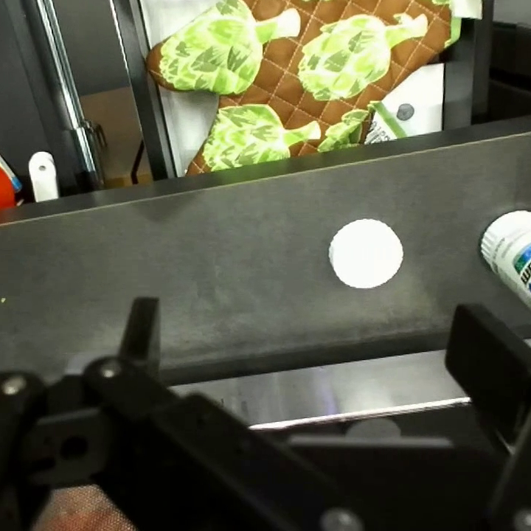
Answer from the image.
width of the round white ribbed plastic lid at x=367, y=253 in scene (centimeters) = 5.3
